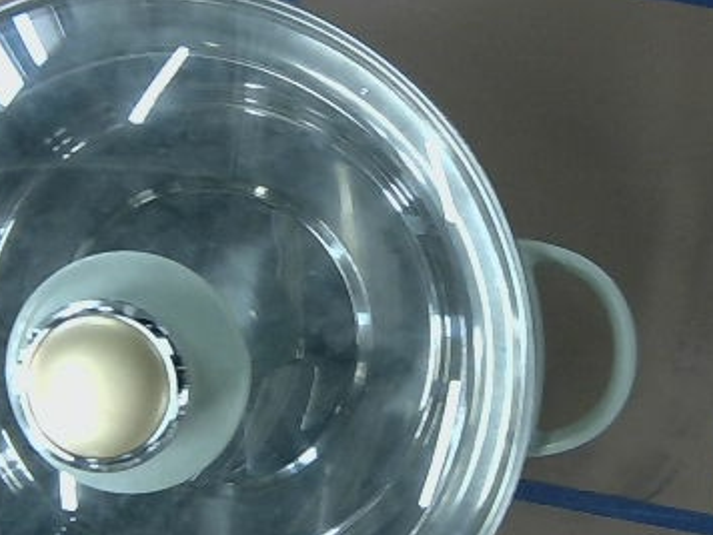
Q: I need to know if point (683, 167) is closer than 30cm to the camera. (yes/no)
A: no
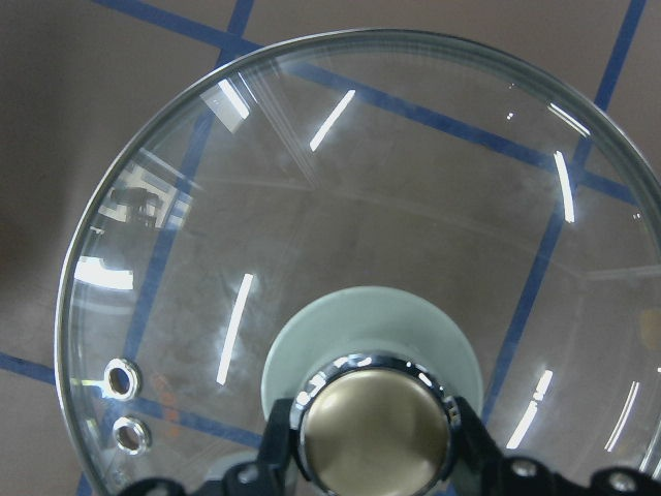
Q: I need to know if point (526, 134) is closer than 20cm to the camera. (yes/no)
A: no
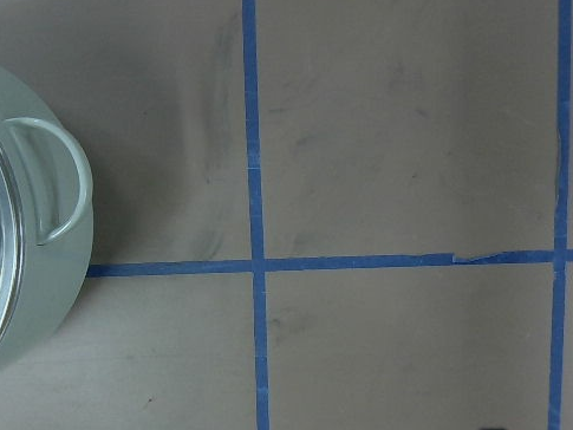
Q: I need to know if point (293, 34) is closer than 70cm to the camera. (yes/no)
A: yes
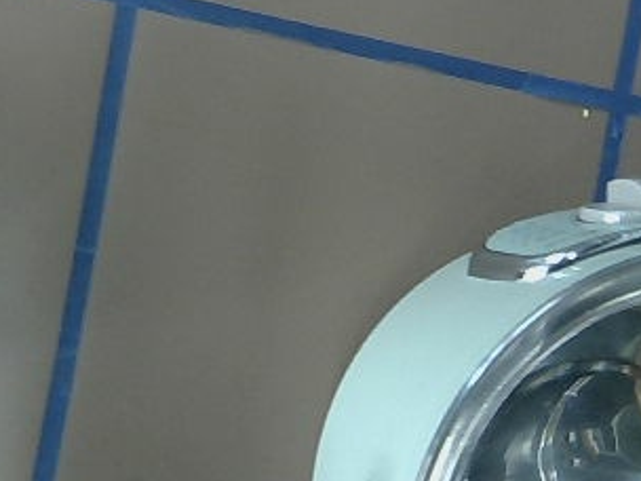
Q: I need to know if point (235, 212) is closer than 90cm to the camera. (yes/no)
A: yes
